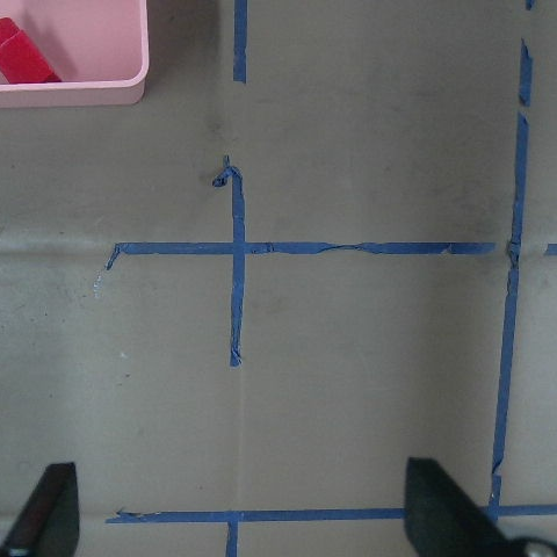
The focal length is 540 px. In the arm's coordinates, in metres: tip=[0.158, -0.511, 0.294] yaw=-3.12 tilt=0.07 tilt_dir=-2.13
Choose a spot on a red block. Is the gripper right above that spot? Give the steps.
Red block: pixel (16, 55)
Where the gripper would land: (200, 327)
Offset right in the image ≈ -0.133 m
Offset up in the image ≈ 0.212 m
Image right, in the arm's axes = (cos(yaw), sin(yaw)) = (cos(-3.12), sin(-3.12)) = (-1.000, -0.022)
Image up, in the arm's axes = (-sin(yaw), cos(yaw)) = (0.022, -1.000)
Move = offset right × image right + offset up × image up = -0.133 × (-1.000, -0.022) + 0.212 × (0.022, -1.000) = (0.138, -0.209) m
Goal = tip + move = (0.158, -0.511) + (0.138, -0.209) = (0.296, -0.720) m
Length of the move = √(0.138² + (-0.209)²) = 0.250 m
Lined up (within 0.02 m)? 0.250 ≥ 0.02, so no
